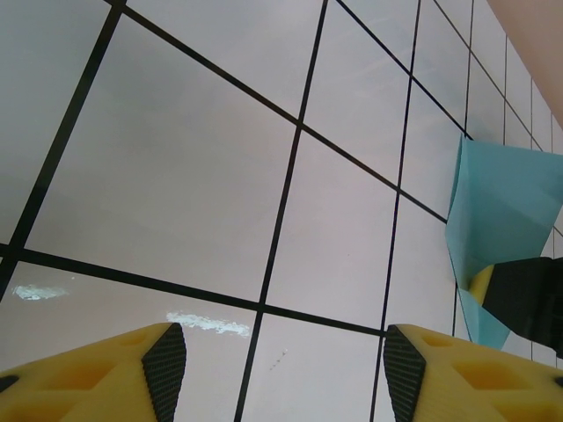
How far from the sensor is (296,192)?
187mm

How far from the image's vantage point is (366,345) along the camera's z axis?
0.697 ft

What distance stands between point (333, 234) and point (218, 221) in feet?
0.248

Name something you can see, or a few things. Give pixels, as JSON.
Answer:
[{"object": "paper plane", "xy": [501, 211]}]

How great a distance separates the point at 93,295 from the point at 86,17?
10.2 centimetres

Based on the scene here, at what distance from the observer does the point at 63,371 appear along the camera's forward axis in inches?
2.67

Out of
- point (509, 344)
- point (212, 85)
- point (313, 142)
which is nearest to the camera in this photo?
point (212, 85)

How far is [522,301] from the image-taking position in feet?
0.810

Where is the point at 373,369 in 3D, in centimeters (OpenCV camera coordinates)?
(5.8, 9.7, 21.5)

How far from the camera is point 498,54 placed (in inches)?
16.57

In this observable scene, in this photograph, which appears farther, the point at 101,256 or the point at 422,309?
the point at 422,309

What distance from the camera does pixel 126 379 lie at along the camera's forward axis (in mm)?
64

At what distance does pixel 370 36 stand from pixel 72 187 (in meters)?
0.220

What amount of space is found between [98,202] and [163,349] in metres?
0.069

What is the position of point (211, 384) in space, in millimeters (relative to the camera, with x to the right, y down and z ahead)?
(-29, 72, 146)

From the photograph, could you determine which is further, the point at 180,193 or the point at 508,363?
the point at 180,193

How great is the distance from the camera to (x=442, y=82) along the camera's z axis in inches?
12.35

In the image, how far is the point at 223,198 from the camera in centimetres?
15.8
